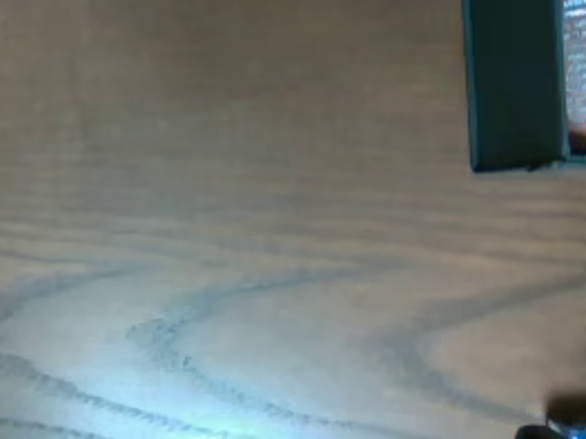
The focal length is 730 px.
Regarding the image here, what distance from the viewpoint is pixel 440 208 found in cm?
35.4

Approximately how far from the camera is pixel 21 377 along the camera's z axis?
333mm

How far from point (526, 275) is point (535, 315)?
0.019m

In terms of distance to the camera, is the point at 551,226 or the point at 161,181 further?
the point at 551,226

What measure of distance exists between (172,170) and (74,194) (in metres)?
0.048

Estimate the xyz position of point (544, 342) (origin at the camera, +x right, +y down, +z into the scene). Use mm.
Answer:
(114, 57, 362)

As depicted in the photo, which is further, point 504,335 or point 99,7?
point 504,335

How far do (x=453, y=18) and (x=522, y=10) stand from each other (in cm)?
4.9

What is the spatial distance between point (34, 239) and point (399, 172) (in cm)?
17.5

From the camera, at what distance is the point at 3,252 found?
0.330 metres

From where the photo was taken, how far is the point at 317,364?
35.0cm

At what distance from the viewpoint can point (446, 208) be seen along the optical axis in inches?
13.94

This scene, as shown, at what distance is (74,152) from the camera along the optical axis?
0.332m

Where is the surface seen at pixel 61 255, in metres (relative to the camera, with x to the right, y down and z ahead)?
(-0.111, 0.017, 0.333)

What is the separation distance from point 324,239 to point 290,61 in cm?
8.5

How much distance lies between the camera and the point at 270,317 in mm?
346

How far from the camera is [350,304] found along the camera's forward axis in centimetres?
35.1

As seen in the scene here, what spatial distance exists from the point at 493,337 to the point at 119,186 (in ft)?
0.619

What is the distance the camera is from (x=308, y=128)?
34.5 centimetres

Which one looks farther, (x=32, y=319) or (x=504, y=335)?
(x=504, y=335)

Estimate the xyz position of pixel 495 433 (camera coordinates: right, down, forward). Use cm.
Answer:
(9.2, 10.0, 36.1)
